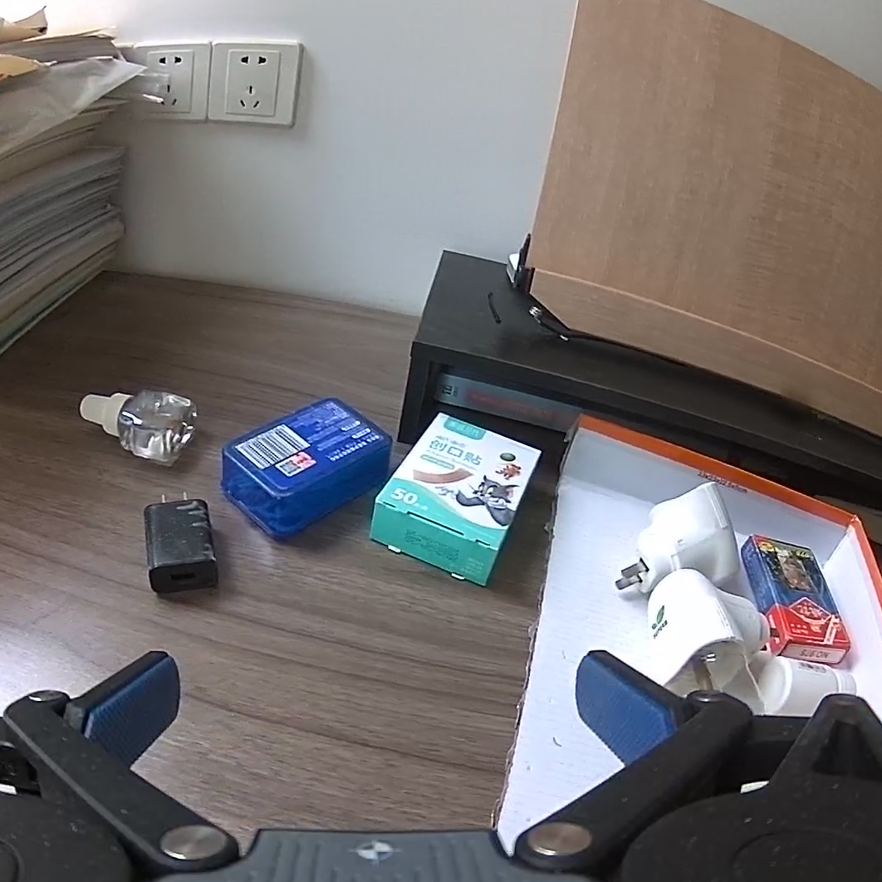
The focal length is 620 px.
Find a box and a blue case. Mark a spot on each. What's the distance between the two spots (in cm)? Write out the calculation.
Box: at (448, 505), depth ≈ 32.7 cm
Blue case: at (315, 460), depth ≈ 33.8 cm
Difference in the image plane ≈ 7.6 cm
Depth difference = 33.8 − 32.7 = 1.1 cm
Straight-line distance = √(difference in the image plane² + depth difference²) = √(7.6² + 1.1²) = 7.7 cm
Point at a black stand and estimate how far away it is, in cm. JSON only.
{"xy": [481, 332], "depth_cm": 38.9}
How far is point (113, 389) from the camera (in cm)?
42.1
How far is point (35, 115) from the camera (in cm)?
32.2
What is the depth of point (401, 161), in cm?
48.3
